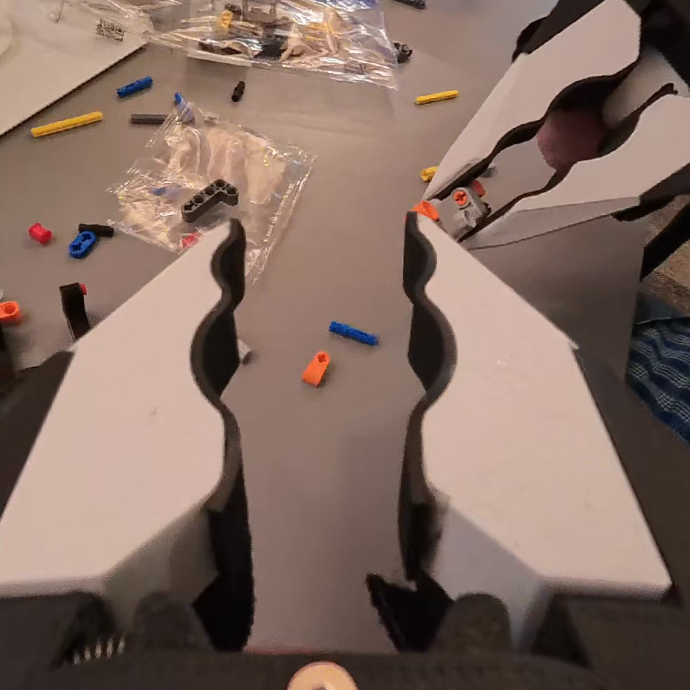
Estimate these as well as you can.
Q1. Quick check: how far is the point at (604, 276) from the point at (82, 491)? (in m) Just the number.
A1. 0.364

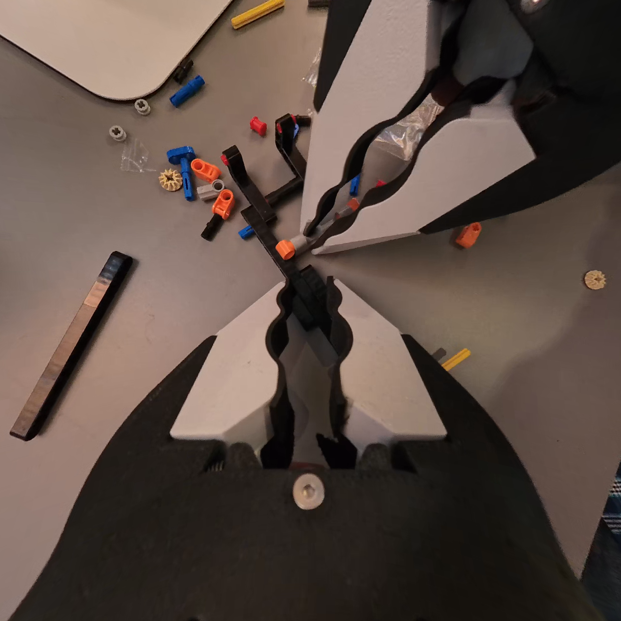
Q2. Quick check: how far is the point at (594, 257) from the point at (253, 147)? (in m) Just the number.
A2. 0.236

